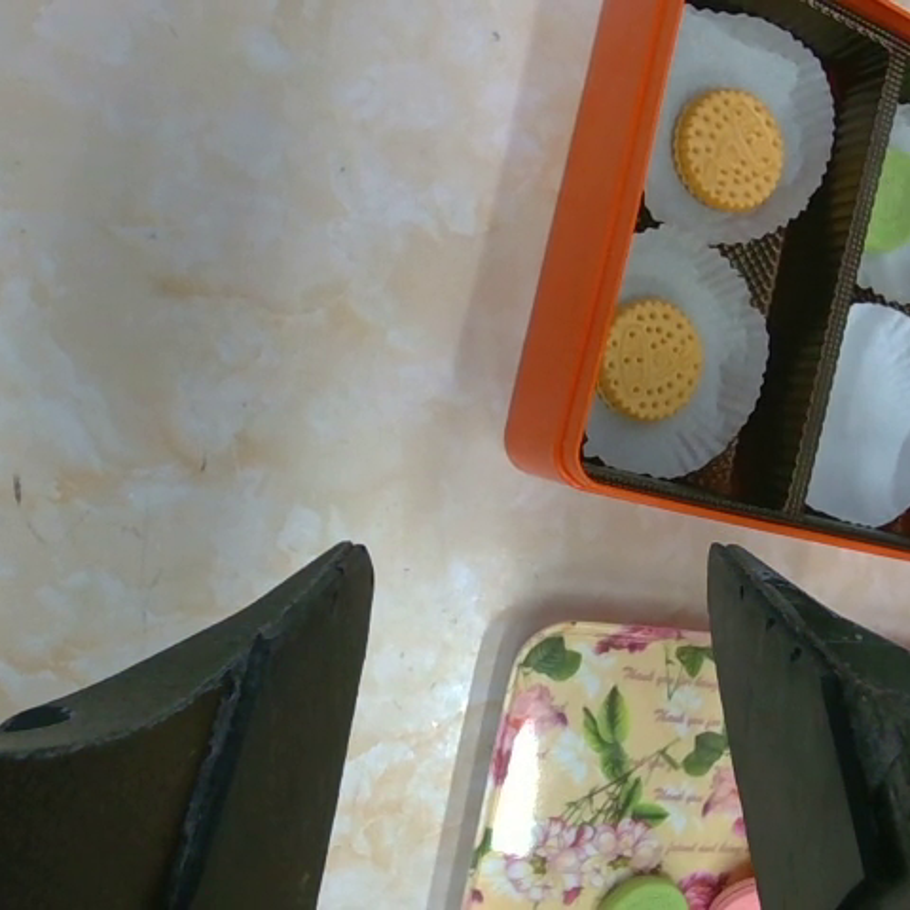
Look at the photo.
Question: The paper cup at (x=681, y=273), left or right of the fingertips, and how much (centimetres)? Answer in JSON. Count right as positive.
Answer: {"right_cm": 5.8}

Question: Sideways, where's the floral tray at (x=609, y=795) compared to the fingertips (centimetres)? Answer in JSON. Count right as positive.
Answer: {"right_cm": 3.1}

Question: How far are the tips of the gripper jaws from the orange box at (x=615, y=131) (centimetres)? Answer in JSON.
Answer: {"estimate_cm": 19.1}

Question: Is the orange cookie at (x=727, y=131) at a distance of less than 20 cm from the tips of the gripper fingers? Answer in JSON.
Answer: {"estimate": false}

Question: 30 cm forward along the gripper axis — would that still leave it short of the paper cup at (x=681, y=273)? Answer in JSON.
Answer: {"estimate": false}

